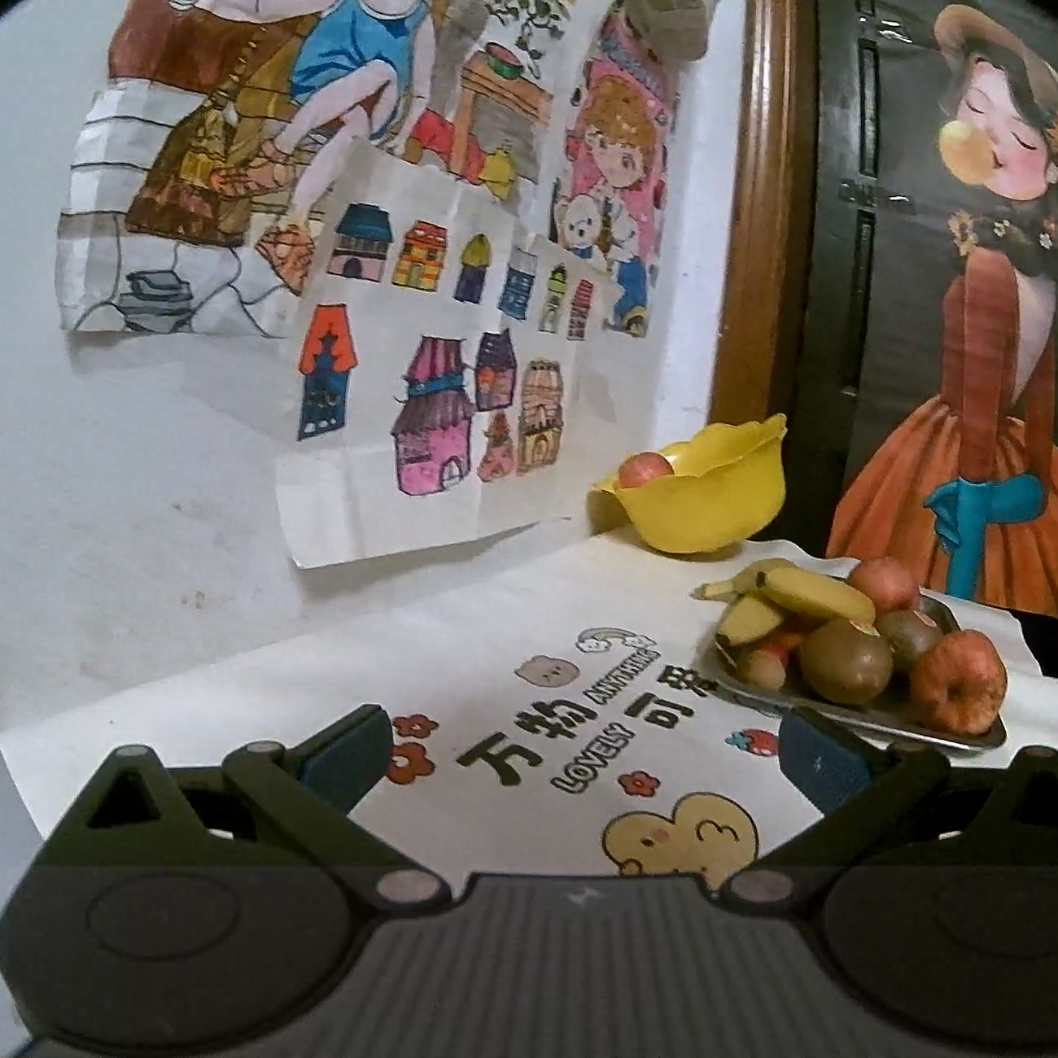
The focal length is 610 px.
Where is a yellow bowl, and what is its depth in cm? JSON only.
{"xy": [723, 494], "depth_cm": 55.3}
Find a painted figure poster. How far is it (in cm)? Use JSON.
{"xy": [989, 435], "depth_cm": 84.5}
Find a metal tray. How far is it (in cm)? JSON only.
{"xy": [876, 718], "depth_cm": 30.1}
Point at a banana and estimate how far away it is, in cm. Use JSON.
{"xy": [808, 592], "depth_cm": 36.0}
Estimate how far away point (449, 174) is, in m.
0.34
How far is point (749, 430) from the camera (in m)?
0.67
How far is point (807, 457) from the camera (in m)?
0.93
